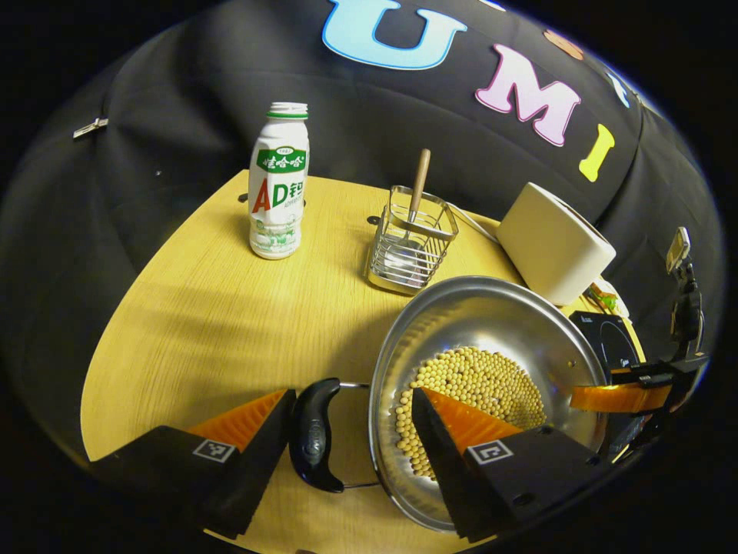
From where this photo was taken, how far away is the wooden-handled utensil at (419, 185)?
Maybe 285 millimeters.
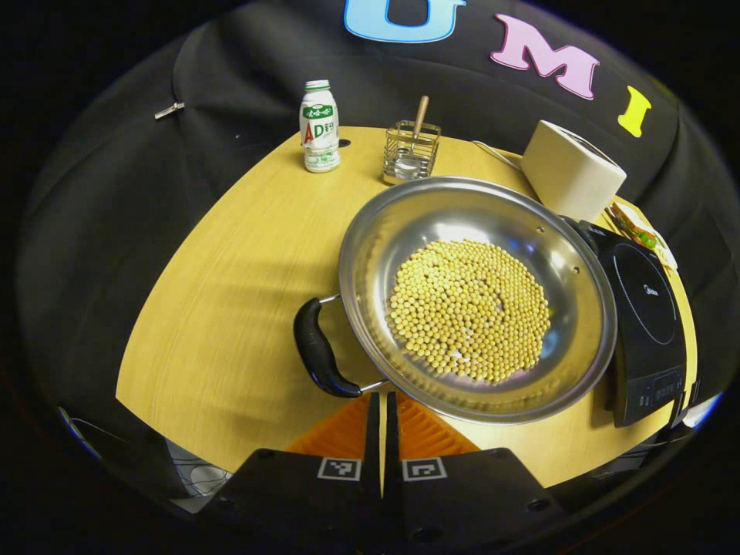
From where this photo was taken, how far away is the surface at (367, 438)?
Maybe 86 millimeters.
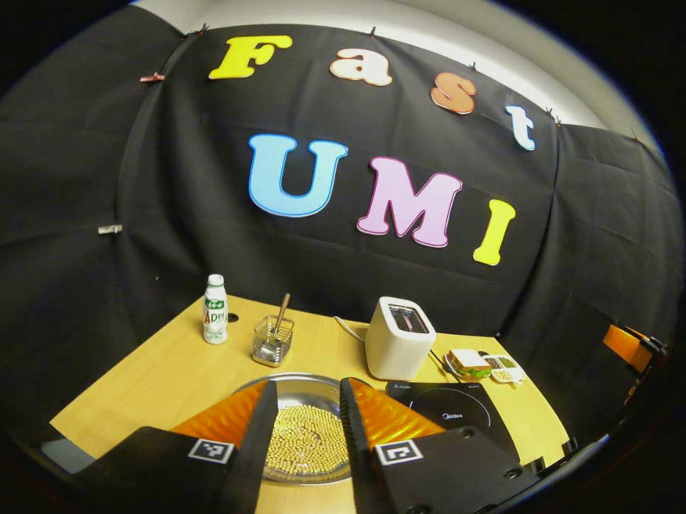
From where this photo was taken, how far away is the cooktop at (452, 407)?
Maybe 408 millimeters.
